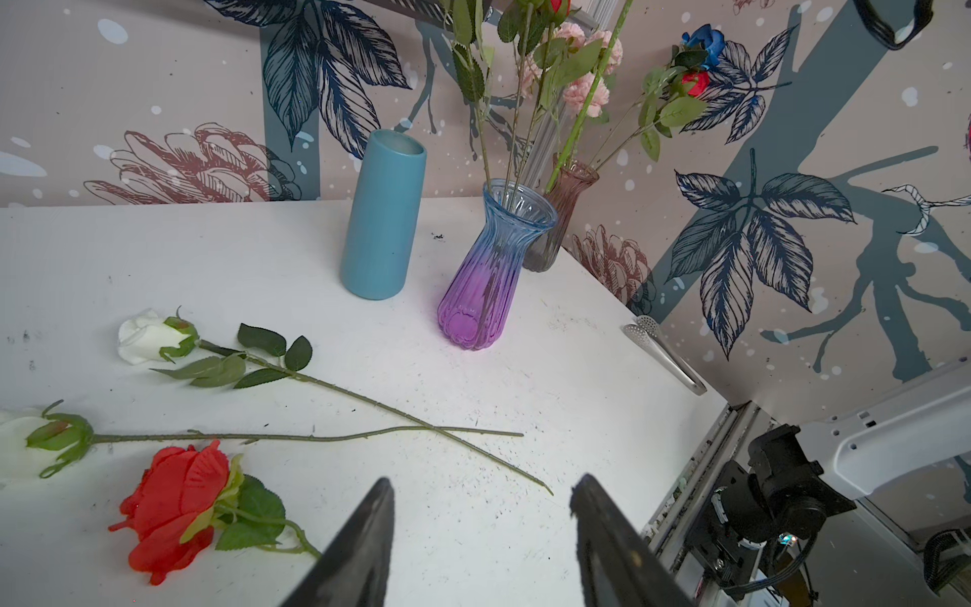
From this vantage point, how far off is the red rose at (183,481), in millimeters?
approx. 258 millimeters

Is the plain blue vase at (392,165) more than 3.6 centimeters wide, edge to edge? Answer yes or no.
yes

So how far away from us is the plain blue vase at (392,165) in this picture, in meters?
approx. 0.410 meters

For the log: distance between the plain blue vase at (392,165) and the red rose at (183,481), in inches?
approx. 13.3 inches

